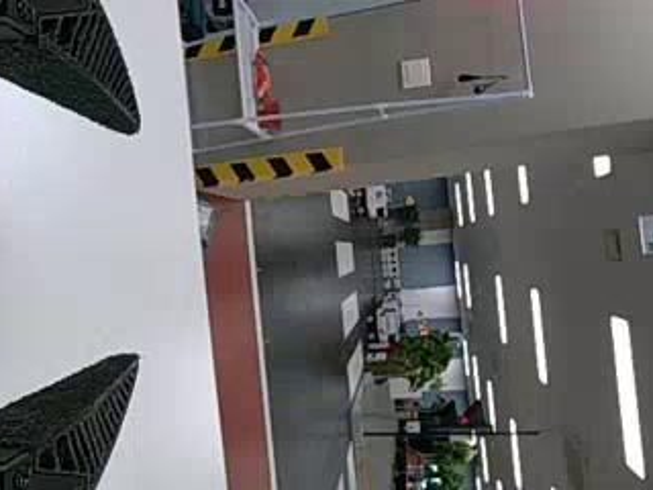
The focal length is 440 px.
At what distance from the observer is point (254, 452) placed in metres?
2.900

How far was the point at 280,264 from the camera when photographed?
377.0 cm

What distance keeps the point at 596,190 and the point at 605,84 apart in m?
2.365

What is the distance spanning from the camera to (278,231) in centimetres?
376.8

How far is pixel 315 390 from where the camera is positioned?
4521mm

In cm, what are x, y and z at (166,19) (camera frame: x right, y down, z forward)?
(-18.2, -25.7, 49.3)

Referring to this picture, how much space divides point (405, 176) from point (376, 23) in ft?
2.813

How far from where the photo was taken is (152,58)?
455mm

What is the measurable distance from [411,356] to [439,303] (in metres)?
1.224

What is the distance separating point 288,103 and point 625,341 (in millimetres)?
3262

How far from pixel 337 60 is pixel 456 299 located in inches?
295.15

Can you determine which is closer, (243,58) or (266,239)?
(243,58)

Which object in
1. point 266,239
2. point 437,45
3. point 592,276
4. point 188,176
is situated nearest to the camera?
point 188,176

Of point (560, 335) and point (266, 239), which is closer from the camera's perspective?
point (266, 239)

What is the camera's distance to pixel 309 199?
512.3 centimetres

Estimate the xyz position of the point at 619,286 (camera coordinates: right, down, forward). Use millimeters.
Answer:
(2372, 339, 3623)

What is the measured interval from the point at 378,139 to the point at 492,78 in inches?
20.50

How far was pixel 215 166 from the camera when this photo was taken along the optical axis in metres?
2.127

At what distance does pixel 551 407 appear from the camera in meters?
5.758

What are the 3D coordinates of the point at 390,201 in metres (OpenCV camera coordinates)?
(1.291, -0.890, 8.993)

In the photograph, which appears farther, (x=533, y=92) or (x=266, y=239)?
(x=266, y=239)

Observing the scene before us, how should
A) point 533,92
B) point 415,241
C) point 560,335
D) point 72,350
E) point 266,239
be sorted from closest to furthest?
point 72,350 < point 533,92 < point 266,239 < point 560,335 < point 415,241

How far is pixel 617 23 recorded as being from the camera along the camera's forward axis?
182.2cm
